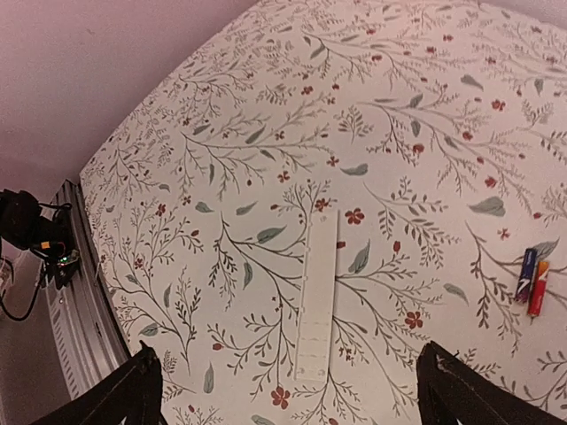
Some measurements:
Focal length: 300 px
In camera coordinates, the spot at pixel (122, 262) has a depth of 36.6 cm.
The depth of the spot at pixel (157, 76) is 63.6 cm.
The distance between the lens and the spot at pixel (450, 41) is 31.7 cm.
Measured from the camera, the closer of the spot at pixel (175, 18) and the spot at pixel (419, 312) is the spot at pixel (419, 312).
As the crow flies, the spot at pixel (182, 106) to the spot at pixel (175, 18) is 29.8 cm.
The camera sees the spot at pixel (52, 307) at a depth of 39.7 cm.
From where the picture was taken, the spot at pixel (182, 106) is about 49.2 cm away.
